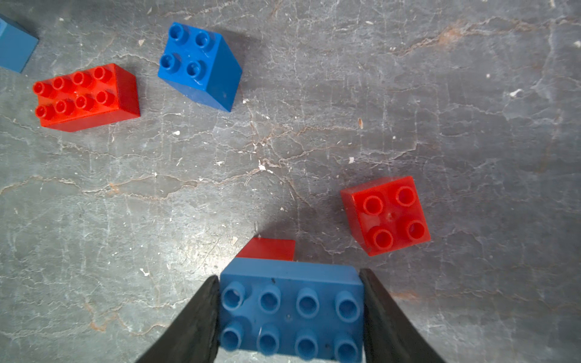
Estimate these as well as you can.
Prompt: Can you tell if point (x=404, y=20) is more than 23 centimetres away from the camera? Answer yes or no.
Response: No.

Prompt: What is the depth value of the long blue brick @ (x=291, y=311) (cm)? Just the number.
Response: 9.2

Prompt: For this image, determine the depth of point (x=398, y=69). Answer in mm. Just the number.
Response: 144

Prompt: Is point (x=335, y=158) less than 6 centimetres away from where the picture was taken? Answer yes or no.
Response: No.

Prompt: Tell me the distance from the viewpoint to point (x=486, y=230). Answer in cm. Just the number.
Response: 13.6

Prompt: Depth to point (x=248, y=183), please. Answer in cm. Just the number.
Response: 15.2

